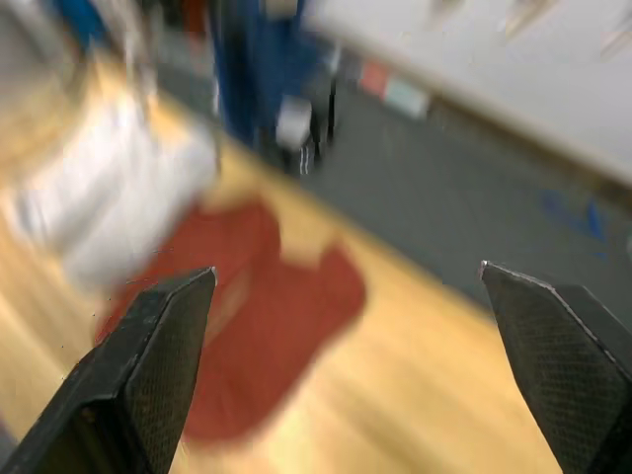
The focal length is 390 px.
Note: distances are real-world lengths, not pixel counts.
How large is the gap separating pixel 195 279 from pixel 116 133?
1.277ft

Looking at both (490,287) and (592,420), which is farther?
(490,287)

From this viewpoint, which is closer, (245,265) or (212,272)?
(212,272)

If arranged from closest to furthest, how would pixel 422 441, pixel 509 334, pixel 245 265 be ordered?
pixel 509 334
pixel 422 441
pixel 245 265

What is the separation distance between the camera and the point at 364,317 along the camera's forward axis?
1.047 feet

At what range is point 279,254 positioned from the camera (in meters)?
0.355

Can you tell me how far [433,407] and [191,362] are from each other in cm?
24.9

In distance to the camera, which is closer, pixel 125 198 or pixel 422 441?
pixel 422 441

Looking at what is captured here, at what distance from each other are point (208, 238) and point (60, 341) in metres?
0.154

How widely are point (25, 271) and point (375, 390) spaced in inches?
13.23

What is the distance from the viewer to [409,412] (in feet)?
0.932

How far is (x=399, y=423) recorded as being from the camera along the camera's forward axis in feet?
0.924

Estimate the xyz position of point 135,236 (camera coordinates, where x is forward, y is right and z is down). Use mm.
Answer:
(367, -172, 2)

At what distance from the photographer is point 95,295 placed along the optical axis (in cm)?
34.9

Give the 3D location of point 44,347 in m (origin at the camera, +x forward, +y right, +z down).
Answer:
(0.331, -0.235, 0.097)

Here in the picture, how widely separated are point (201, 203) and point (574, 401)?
364 millimetres

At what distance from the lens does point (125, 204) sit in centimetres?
38.5

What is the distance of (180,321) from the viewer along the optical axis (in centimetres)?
7.9

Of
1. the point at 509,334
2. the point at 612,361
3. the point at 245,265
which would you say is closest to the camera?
the point at 612,361

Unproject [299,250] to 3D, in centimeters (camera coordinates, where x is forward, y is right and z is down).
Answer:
(35.4, -1.5, 1.4)

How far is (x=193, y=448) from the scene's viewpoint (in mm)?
285

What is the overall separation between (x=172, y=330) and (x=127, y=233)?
1.090 feet

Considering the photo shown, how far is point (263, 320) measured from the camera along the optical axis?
0.329m
